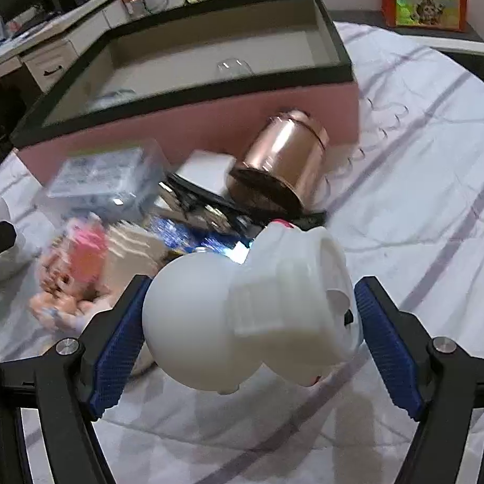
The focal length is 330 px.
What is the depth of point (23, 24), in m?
1.376
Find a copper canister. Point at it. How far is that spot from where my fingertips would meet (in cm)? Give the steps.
Where the fingertips would meet: pixel (255, 287), depth ≈ 12.9 cm
Copper canister: pixel (278, 175), depth ≈ 16.3 cm
Ahead = object depth − fingertip depth = 16.3 − 12.9 = 3.4 cm
Right of the fingertips ≈ 1.2 cm
Down from the fingertips ≈ -4.8 cm
Distance = √(ahead² + right² + down²) = √(3.4² + 1.2² + (-4.8)²) = 6.0 cm
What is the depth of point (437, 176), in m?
0.178
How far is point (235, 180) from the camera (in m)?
0.181
